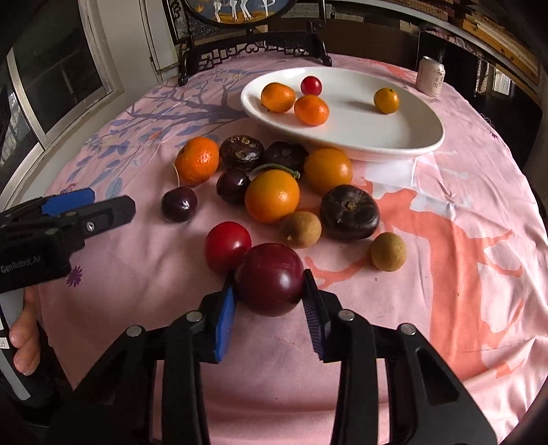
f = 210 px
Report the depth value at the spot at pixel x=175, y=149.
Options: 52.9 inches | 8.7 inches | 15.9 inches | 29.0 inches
8.7 inches
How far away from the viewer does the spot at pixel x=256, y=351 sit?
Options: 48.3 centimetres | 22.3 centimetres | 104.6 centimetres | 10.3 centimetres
10.3 centimetres
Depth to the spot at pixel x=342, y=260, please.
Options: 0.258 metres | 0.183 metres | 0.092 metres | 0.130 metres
0.130 metres
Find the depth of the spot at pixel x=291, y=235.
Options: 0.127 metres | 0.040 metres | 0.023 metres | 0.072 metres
0.127 metres
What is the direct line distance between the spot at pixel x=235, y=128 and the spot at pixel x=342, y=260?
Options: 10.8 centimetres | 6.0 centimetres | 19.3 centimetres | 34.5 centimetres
19.3 centimetres
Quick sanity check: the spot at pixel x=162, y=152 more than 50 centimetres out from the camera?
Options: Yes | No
No
